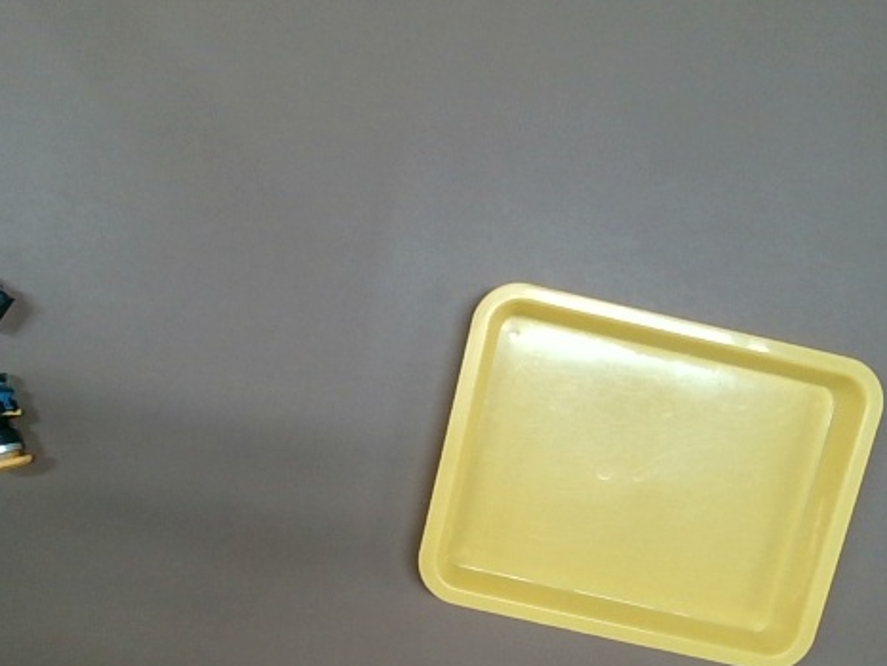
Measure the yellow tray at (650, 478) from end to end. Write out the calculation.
Actual span ≈ 32.9 cm
Edges: (448, 434), (845, 524)
Apparent span = √((845 - 448)² + (524 - 434)²) = 407 px
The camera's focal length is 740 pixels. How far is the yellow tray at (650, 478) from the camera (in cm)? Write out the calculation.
Depth = focal length × actual span / apparent span = 740 × 32.9 / 407 = 59.8 cm
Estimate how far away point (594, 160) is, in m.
0.586
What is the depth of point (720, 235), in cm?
59.0
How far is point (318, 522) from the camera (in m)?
0.625
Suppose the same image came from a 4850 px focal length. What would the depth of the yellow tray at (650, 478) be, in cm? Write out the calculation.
Depth = focal length × actual span / apparent span = 4850 × 32.9 / 407 = 392.1 cm
